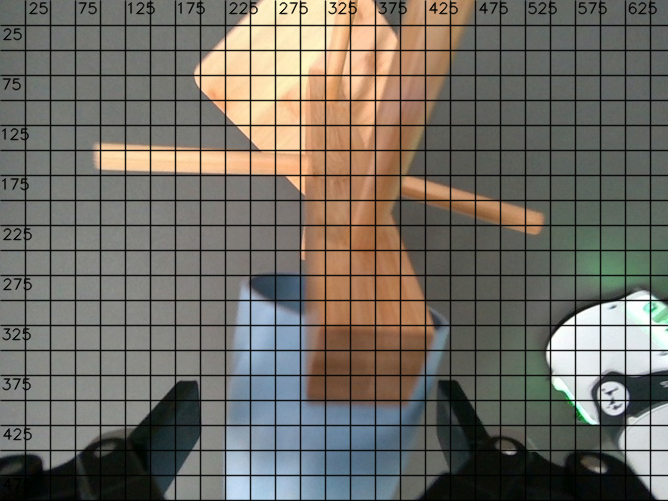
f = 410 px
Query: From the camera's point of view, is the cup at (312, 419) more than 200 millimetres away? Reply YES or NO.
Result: NO.
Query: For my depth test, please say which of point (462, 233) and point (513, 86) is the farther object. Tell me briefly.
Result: Farther: point (462, 233)
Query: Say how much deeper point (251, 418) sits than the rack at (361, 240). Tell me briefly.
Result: It's 22 millimetres farther away.
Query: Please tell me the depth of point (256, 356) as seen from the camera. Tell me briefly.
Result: 129 millimetres or so.
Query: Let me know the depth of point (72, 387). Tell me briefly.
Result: I'd say 566 millimetres.
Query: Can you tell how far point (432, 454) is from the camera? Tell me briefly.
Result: 693 millimetres from the camera.
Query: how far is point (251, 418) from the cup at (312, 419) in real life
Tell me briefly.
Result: Roughly 24 millimetres.
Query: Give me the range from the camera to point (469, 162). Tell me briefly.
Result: It's 421 millimetres away.
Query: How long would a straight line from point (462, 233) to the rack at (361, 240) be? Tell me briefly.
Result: They're about 386 millimetres apart.
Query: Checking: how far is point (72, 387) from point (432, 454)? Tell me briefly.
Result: Roughly 576 millimetres.
